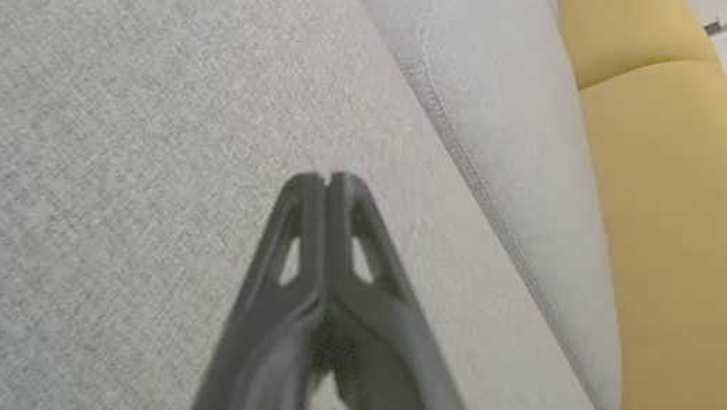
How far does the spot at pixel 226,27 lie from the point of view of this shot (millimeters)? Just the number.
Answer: 248
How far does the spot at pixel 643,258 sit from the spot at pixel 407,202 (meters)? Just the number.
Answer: 0.879
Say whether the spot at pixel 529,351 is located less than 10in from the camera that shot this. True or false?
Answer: false
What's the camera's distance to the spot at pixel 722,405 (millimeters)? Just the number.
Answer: 857
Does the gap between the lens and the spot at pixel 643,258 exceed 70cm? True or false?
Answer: true
